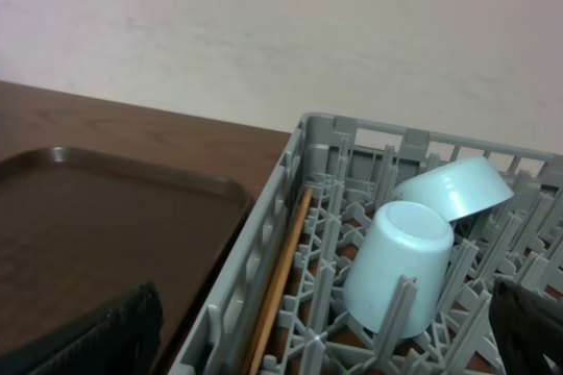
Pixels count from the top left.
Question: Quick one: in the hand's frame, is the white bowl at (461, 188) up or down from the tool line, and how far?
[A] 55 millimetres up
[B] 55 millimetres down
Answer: B

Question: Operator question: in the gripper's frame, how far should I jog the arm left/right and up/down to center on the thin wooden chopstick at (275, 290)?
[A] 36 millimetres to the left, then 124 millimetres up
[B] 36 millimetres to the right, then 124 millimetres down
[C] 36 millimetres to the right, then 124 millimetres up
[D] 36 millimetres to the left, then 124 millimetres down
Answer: D

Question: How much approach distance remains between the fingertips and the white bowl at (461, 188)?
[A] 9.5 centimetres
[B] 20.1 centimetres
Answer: B

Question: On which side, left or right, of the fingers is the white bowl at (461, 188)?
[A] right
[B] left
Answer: A

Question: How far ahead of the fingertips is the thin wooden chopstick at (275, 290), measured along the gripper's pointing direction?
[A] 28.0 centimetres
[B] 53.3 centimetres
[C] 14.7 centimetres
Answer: C

